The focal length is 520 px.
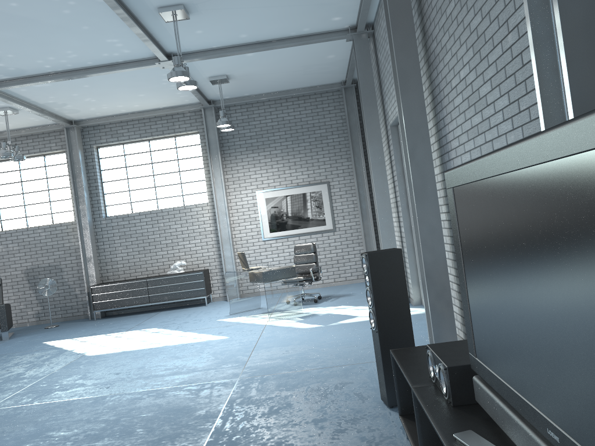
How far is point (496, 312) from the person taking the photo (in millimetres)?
1552

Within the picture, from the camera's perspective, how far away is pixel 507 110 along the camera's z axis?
294cm

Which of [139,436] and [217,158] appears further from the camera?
[217,158]

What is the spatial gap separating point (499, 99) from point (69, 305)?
9.88m

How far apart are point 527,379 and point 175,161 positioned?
10004 millimetres

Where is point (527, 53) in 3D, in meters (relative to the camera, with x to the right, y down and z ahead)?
(1.16, -0.85, 2.59)

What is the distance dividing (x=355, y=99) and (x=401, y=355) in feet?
25.9

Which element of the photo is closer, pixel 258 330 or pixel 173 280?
pixel 258 330

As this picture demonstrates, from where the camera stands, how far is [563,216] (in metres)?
1.05

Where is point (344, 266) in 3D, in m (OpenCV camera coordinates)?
(0.95, 0.88, 10.38)

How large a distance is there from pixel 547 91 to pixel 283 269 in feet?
19.4

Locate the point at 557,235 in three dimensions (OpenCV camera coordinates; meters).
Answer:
(0.55, 0.03, 1.09)

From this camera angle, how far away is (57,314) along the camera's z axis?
10.6 m

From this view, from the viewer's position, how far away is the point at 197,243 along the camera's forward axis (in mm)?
10498

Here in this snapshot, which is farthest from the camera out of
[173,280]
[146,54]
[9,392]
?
[173,280]

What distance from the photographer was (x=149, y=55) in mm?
7373

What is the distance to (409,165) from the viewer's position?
4.47m

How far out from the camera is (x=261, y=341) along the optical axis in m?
6.09

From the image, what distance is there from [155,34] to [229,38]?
103 cm

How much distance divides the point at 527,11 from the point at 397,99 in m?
2.81

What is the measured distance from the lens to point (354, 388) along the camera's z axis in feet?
12.9

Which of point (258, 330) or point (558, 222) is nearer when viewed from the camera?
point (558, 222)

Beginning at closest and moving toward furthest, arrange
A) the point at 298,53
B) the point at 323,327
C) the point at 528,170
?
1. the point at 528,170
2. the point at 323,327
3. the point at 298,53
